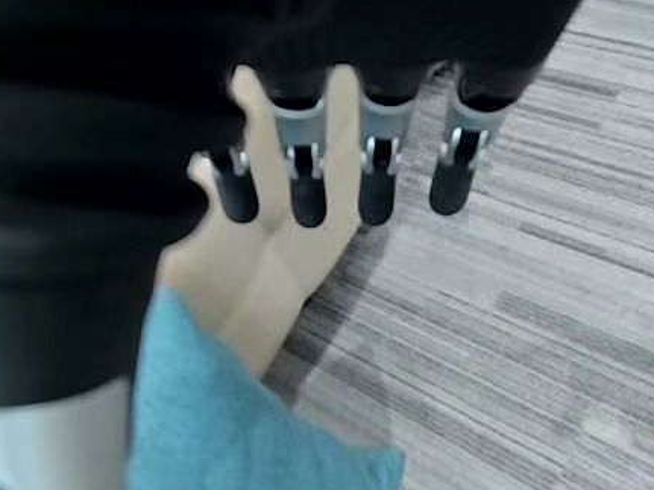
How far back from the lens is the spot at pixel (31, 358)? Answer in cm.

About 6.2 cm from the camera.

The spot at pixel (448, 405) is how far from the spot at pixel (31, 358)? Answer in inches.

The distance is about 25.2 in.

